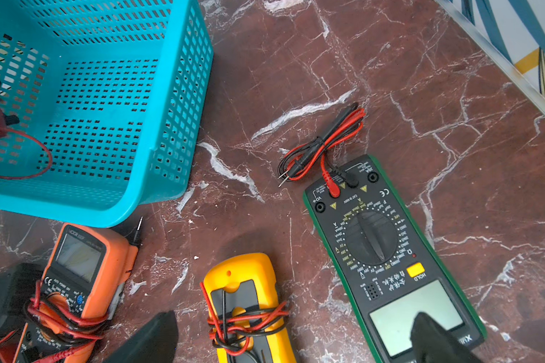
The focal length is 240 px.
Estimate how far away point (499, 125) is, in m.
0.235
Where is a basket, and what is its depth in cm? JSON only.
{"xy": [95, 47], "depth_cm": 36.3}
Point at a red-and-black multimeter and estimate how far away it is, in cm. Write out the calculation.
Pixel: (90, 265)
Edge pixels: (34, 295), (101, 326)
Size in pixels = √((101 − 34)² + (326 − 295)²) = 74 px
Actual size ≈ 7.8 cm
Distance from the camera = focal length × actual size / size in pixels = 240 × 7.8 / 74 = 25.3 cm
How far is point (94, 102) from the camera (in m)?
0.359
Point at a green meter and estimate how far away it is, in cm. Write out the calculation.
Pixel: (398, 281)
Edge pixels: (344, 288), (429, 245)
Size in pixels = √((429 − 344)² + (288 − 245)²) = 95 px
Actual size ≈ 8.0 cm
Distance from the camera = focal length × actual size / size in pixels = 240 × 8.0 / 95 = 20.2 cm
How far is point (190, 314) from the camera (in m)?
0.272
